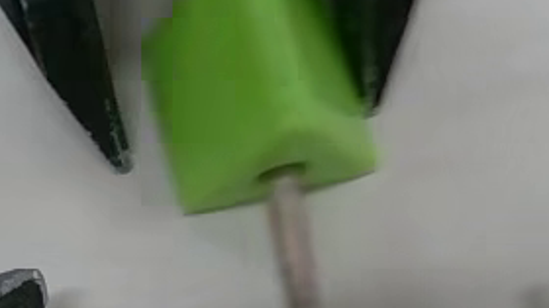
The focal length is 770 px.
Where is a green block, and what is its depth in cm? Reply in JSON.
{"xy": [255, 91], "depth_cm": 10.0}
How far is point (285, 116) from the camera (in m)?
0.097
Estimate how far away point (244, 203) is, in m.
0.115
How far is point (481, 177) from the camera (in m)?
0.117
